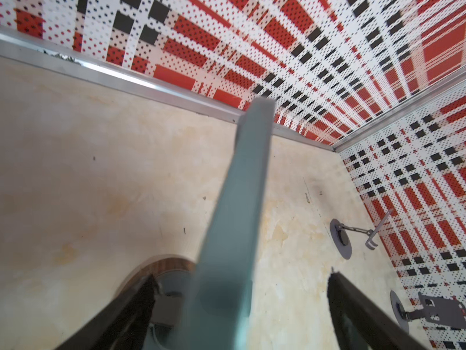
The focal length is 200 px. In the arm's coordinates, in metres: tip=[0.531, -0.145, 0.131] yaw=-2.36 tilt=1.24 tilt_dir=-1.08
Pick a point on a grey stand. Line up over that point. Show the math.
Grey stand: at (339, 229)
Where the gripper would land: (153, 307)
Offset right in the picture ≈ 0.386 m
Offset up in the picture ≈ 0.166 m
Picture right, in the arm's axes = (cos(yaw), sin(yaw)) = (cos(-2.36), sin(-2.36)) = (-0.710, -0.704)
Picture up, in the arm's axes = (-sin(yaw), cos(yaw)) = (0.704, -0.710)
Move = offset right * picture right + offset up * picture up = 0.386 * (-0.710, -0.704) + 0.166 * (0.704, -0.710) = (-0.157, -0.390) m
Target = tip + move = (0.531, -0.145) + (-0.157, -0.390) = (0.374, -0.535) m
Length of the move = sqrt((-0.157)^2 + (-0.390)^2) = 0.420 m
Lined up before moving (within 0.02 m)? 0.420 >= 0.02, so no
